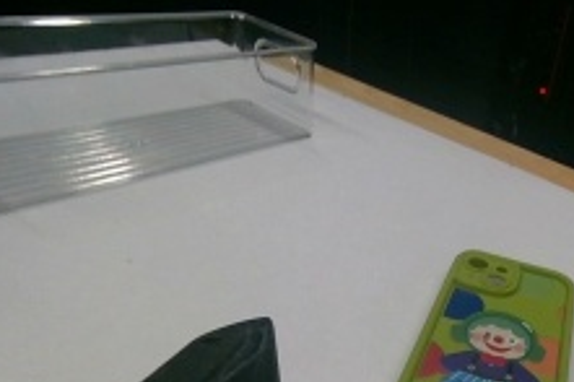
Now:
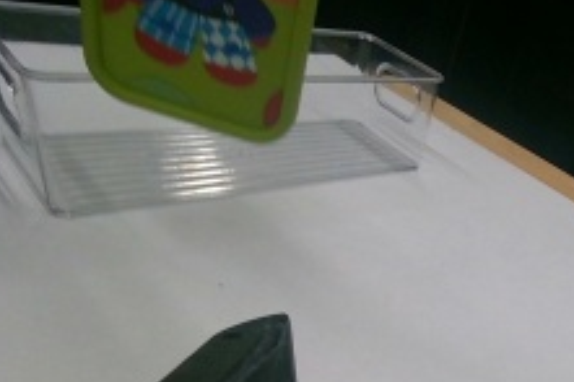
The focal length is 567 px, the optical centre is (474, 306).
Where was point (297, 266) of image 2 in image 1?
[202, 237]
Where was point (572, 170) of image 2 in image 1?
[487, 127]
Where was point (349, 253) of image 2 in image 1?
[252, 219]
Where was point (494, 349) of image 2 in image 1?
[397, 281]
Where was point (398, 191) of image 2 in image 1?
[295, 158]
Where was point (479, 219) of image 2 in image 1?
[375, 174]
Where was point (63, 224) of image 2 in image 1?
out of view
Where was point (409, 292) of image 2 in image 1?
[312, 244]
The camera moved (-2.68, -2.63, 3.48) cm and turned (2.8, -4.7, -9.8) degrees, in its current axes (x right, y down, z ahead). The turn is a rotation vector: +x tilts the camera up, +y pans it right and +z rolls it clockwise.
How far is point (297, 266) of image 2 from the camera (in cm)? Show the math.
In image 1: (202, 237)
Lens distortion: small
Corrected for the turn = (202, 237) rotated by (-2.8, 4.7, 9.8) degrees = (271, 227)
Disparity in y = 227 − 266 = -39 px
Pixels from centre = 227 − 306 = -79 px
Depth = (focal length × move down − pixels from centre × move ahead) / disparity = (567 × (-2.63) − (-79) × 3.48) / (-39) = (-1491.21 − (-274.92)) / (-39) = -1216.29 / (-39) = 31.2 cm
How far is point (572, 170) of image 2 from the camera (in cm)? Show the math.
In image 1: (487, 127)
Lens distortion: small
Corrected for the turn = (487, 127) rotated by (-2.8, 4.7, 9.8) degrees = (561, 164)
Disparity in x = 561 − 572 = -11 px
Pixels from centre = 561 − 474 = 87 px
Depth = (focal length × move right − pixels from centre × move ahead) / disparity = (567 × (-2.68) − 87 × 3.48) / (-11) = (-1519.56 − 302.76) / (-11) = -1822.32 / (-11) = 165.7 cm
